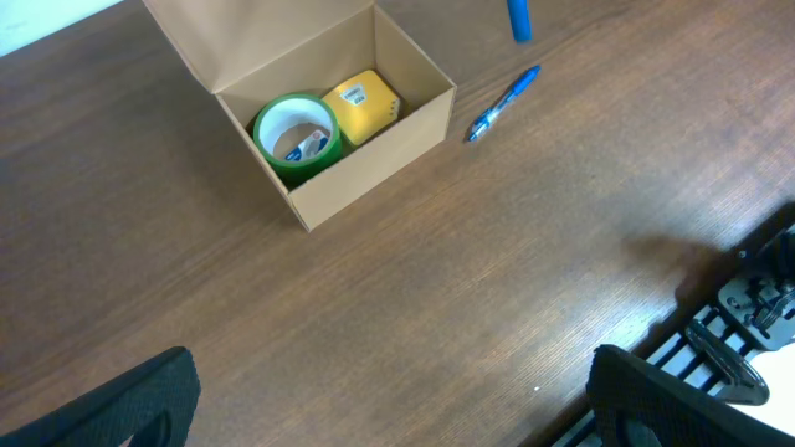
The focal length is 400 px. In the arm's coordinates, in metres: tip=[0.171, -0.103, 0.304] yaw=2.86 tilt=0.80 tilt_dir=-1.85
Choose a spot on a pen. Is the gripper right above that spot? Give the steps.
Pen: pixel (481, 124)
Where the gripper would land: (395, 368)
Offset right in the picture ≈ 0.097 m
Offset up in the picture ≈ 0.272 m
Picture right, in the arm's axes = (cos(yaw), sin(yaw)) = (cos(2.86), sin(2.86)) = (-0.961, 0.278)
Picture up, in the arm's axes = (-sin(yaw), cos(yaw)) = (-0.278, -0.961)
Move = offset right × picture right + offset up × picture up = 0.097 × (-0.961, 0.278) + 0.272 × (-0.278, -0.961) = (-0.169, -0.234) m
New position = tip + move = (0.171, -0.103) + (-0.169, -0.234) = (0.002, -0.337) m
Distance to move = √((-0.169)² + (-0.234)²) = 0.289 m
Lined up (within 0.02 m)? 0.289 ≥ 0.02, so no
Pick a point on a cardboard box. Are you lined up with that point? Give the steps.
Cardboard box: pixel (263, 49)
Where the gripper would land: (395, 368)
Offset right in the picture ≈ -0.132 m
Offset up in the picture ≈ 0.292 m
Picture right, in the arm's axes = (cos(yaw), sin(yaw)) = (cos(2.86), sin(2.86)) = (-0.961, 0.278)
Picture up, in the arm's axes = (-sin(yaw), cos(yaw)) = (-0.278, -0.961)
Move = offset right × picture right + offset up × picture up = -0.132 × (-0.961, 0.278) + 0.292 × (-0.278, -0.961) = (0.046, -0.317) m
New position = tip + move = (0.171, -0.103) + (0.046, -0.317) = (0.217, -0.420) m
Distance to move = √(0.046² + (-0.317)²) = 0.320 m
Lined up (within 0.02 m)? 0.320 ≥ 0.02, so no
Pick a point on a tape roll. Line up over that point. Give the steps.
Tape roll: pixel (293, 111)
Where the gripper would land: (395, 368)
Offset right in the picture ≈ -0.118 m
Offset up in the picture ≈ 0.272 m
Picture right, in the arm's axes = (cos(yaw), sin(yaw)) = (cos(2.86), sin(2.86)) = (-0.961, 0.278)
Picture up, in the arm's axes = (-sin(yaw), cos(yaw)) = (-0.278, -0.961)
Move = offset right × picture right + offset up × picture up = -0.118 × (-0.961, 0.278) + 0.272 × (-0.278, -0.961) = (0.038, -0.294) m
New position = tip + move = (0.171, -0.103) + (0.038, -0.294) = (0.209, -0.397) m
Distance to move = √(0.038² + (-0.294)²) = 0.296 m
Lined up before moving (within 0.02 m)? 0.296 ≥ 0.02, so no
